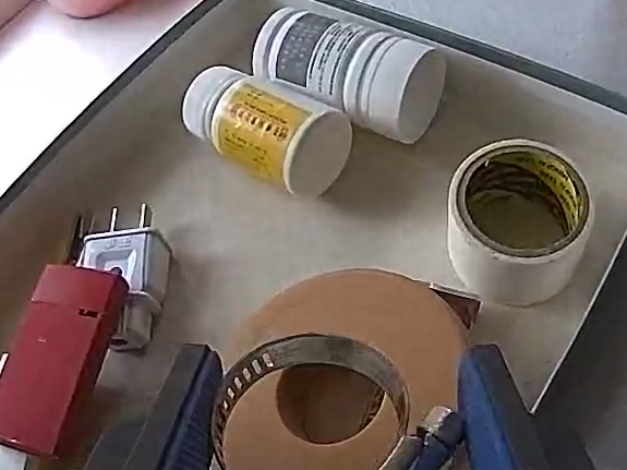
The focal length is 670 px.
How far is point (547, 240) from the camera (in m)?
0.232
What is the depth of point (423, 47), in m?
0.244
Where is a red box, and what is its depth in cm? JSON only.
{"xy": [57, 361], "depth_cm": 19.9}
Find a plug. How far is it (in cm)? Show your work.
Location: (128, 268)
Endpoints: (113, 229), (154, 328)
Size in the image = √((154 - 113)² + (328 - 229)²) = 107 px
Physical size ≈ 3.9 cm
Distance from the camera = focal length × physical size / size in the image = 670 × 3.9 / 107 = 24.4 cm
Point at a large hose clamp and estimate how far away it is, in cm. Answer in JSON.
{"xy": [335, 448], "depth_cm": 17.4}
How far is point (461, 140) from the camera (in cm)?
26.4
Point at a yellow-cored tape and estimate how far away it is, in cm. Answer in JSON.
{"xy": [520, 219], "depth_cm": 23.6}
